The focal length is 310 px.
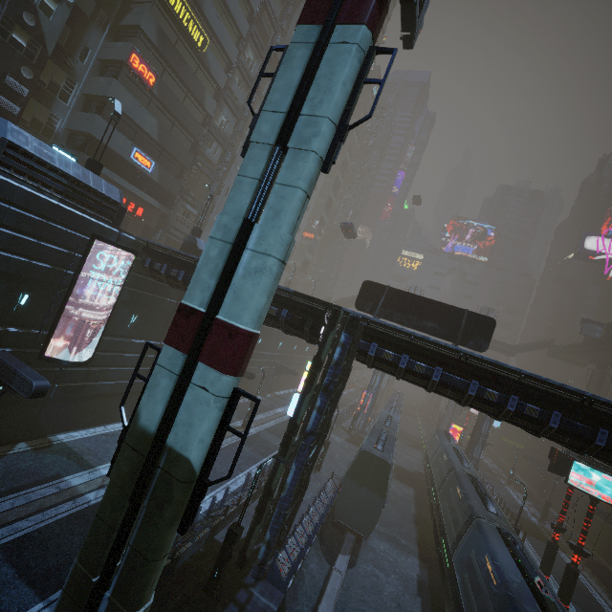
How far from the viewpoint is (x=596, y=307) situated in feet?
259

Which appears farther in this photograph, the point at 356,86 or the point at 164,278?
the point at 164,278

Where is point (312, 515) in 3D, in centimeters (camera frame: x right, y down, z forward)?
(36, 1231, 1795)

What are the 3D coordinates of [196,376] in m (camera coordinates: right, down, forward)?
(-2.54, 1.63, 7.10)

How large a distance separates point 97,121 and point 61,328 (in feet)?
53.5

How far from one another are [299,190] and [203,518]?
53.7 feet

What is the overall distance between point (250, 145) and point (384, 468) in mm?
19152

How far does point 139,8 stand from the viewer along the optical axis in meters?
23.1

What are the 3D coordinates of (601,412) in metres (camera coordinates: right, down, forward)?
(9.91, 3.57, 10.25)

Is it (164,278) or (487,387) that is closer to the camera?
(487,387)

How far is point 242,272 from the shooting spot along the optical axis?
7.24 meters

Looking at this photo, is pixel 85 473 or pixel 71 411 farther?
pixel 71 411

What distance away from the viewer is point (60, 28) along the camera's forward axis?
2017 centimetres

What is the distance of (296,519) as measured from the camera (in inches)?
711

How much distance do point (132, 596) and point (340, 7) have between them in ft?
48.1

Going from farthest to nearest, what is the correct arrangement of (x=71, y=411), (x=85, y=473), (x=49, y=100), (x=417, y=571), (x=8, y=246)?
(x=49, y=100), (x=417, y=571), (x=71, y=411), (x=85, y=473), (x=8, y=246)

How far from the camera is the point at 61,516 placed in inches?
489

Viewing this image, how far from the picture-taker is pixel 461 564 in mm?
15945

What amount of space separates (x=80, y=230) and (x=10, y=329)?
17.6 feet

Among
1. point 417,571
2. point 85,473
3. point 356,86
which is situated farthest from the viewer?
point 417,571

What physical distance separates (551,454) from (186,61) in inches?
1636

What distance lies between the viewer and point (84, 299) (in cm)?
1631

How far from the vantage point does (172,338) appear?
747cm
